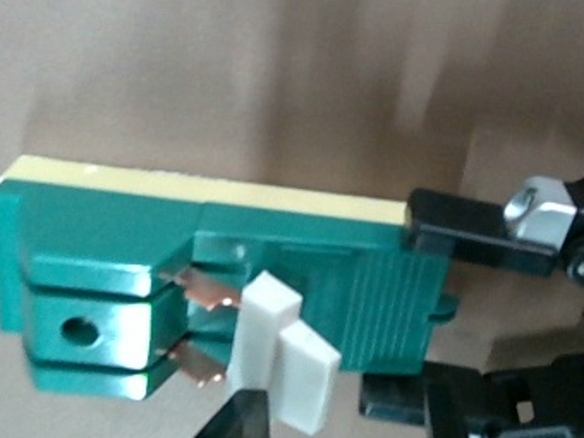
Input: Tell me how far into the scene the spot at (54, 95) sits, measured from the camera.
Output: 0.185 meters from the camera.
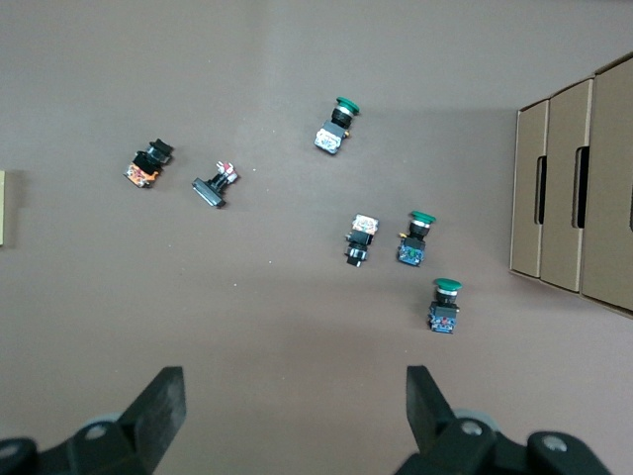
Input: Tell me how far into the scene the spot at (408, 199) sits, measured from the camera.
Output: 0.583 meters from the camera.
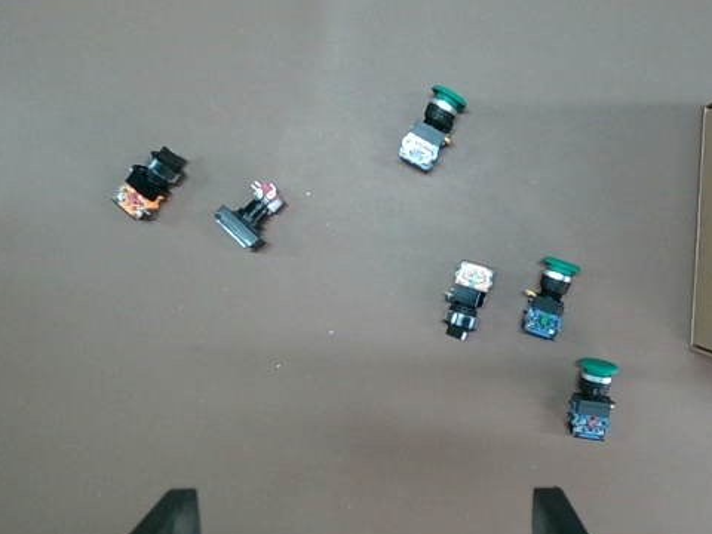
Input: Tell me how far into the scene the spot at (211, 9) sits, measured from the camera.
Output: 0.608 meters from the camera.
